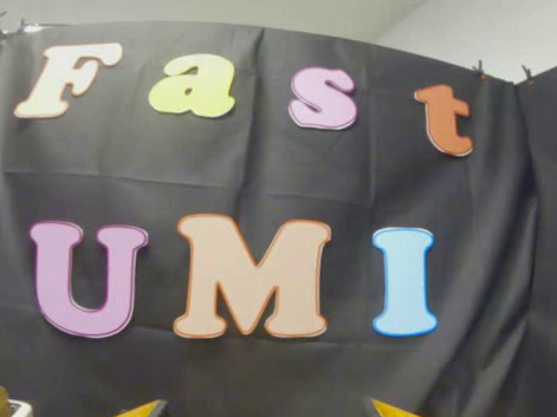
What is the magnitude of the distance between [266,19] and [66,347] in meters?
2.624

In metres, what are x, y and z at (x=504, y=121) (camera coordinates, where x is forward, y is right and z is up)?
(1.126, 0.757, 0.363)

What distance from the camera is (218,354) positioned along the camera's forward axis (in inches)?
31.16

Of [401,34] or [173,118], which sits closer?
[173,118]

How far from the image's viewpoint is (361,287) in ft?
2.904

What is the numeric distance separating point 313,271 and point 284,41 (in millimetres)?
813

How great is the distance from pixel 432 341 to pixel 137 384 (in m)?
0.715

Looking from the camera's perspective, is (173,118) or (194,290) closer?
(194,290)

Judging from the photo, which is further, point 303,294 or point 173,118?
point 173,118

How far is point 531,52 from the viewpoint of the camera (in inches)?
48.46

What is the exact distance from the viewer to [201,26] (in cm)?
111.1

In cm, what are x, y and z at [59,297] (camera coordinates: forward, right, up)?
(78.0, -51.2, -22.3)

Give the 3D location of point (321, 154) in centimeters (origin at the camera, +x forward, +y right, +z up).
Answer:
(98.9, 10.9, 16.2)

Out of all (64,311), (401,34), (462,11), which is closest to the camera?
(64,311)

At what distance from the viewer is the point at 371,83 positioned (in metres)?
1.102

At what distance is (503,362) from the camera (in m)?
0.844

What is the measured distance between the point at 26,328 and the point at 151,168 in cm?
54.9

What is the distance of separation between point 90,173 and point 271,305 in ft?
1.899

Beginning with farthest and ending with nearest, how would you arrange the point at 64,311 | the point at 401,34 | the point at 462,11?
the point at 401,34
the point at 462,11
the point at 64,311

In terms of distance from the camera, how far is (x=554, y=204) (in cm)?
92.4

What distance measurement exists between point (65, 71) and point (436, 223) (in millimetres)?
1181

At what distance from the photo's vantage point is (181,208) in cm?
88.8

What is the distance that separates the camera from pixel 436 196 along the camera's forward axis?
0.998 meters
